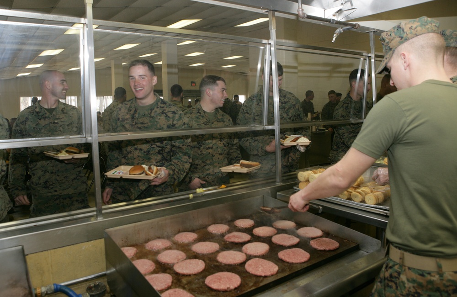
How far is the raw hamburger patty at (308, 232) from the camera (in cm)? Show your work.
Endpoints: (296, 232), (323, 232)
Actual span: about 13.9 cm
Span in the image = 323 - 296 = 27 px
Focal length: about 320 px
Depth = focal length * actual span / span in the image = 320 * 13.9 / 27 = 164.7 cm
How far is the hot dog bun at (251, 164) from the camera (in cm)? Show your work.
Endpoints: (239, 162), (260, 165)
Actual span: about 15.0 cm
Span in the image = sqrt((260 - 239)^2 + (165 - 162)^2) = 21 px
Depth = focal length * actual span / span in the image = 320 * 15.0 / 21 = 228.6 cm
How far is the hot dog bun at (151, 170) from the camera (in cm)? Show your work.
Endpoints: (144, 171), (158, 171)
Actual span: about 8.4 cm
Span in the image = 158 - 144 = 14 px
Depth = focal length * actual span / span in the image = 320 * 8.4 / 14 = 192.0 cm
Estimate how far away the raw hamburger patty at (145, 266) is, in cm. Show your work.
Endpoints: (133, 264), (155, 264)
Actual span: about 9.0 cm
Span in the image = 155 - 133 = 22 px
Depth = focal length * actual span / span in the image = 320 * 9.0 / 22 = 130.9 cm
